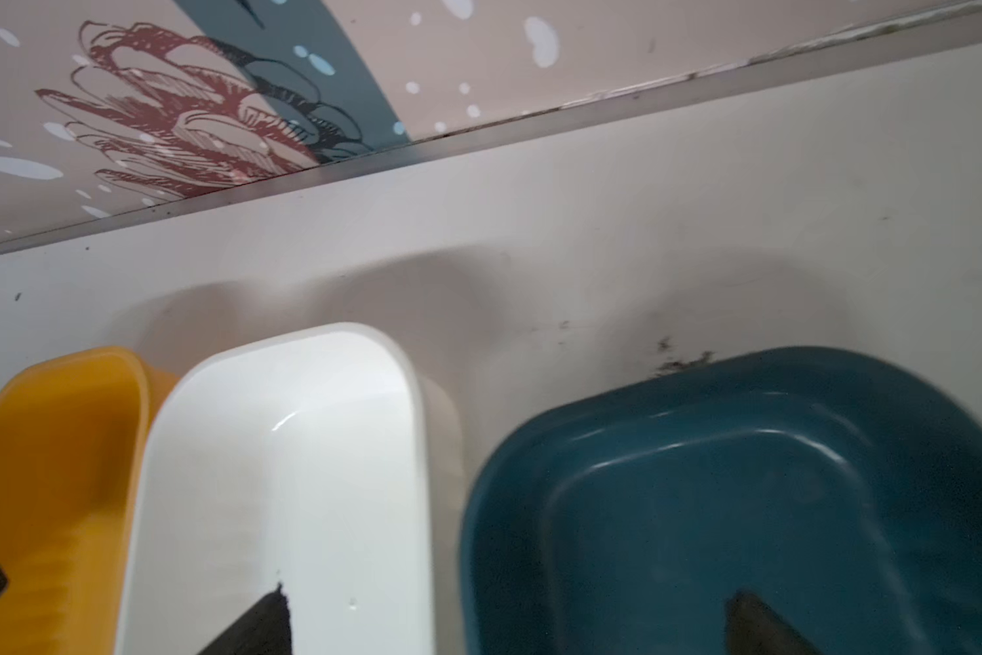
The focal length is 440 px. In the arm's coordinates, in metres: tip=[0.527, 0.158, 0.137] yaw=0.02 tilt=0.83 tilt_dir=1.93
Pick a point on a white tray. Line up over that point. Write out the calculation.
White tray: at (303, 450)
Where the gripper would land: (599, 562)
Gap right in the picture ≈ -0.175 m
Gap up in the picture ≈ 0.053 m
Picture right, in the arm's axes = (cos(yaw), sin(yaw)) = (cos(0.02), sin(0.02)) = (1.000, 0.020)
Picture up, in the arm's axes = (-sin(yaw), cos(yaw)) = (-0.020, 1.000)
Move = gap right * picture right + gap up * picture up = -0.175 * (1.000, 0.020) + 0.053 * (-0.020, 1.000) = (-0.176, 0.050) m
Goal = tip + move = (0.527, 0.158) + (-0.176, 0.050) = (0.351, 0.208) m
Length of the move = sqrt((-0.176)^2 + 0.050^2) = 0.183 m
Lined up before the move (within 0.02 m)? 0.183 >= 0.02, so no
